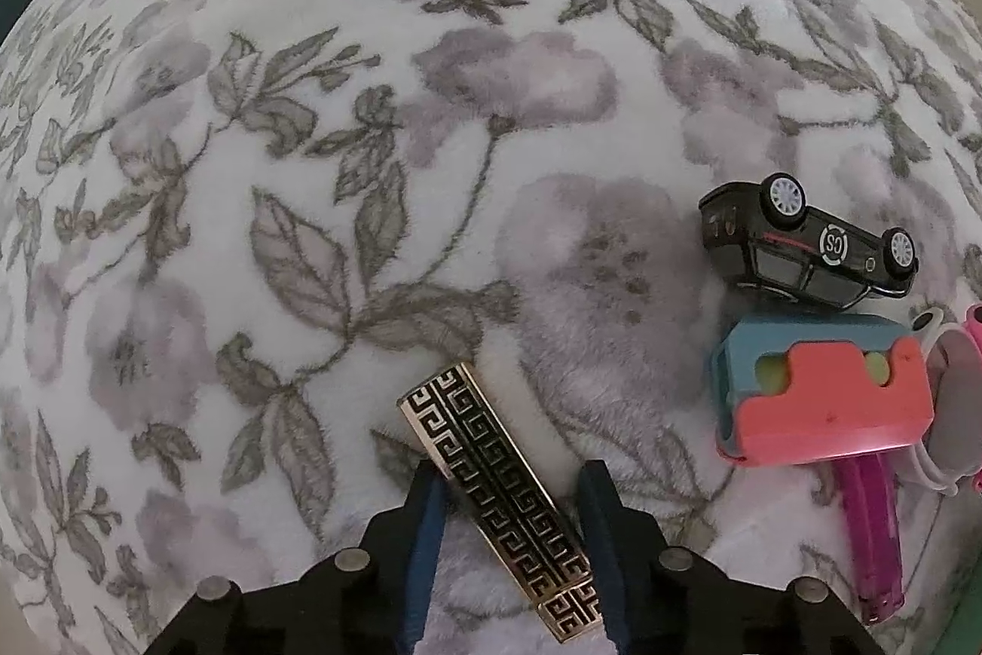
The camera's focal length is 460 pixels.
**Question:** Which side of the image would the gold-patterned case at <448, 410> move toward on its way to the black toy car, the left or the right?
A. left
B. right
**Answer:** B.

**Question:** Is the gold-patterned case at <448, 410> wider than a width of 40 mm?
A. Yes
B. No
**Answer:** B.

**Question:** To reach the gold-patterned case at <448, 410> in this image, which way should the black toy car go vertically?
A. down
B. up
**Answer:** A.

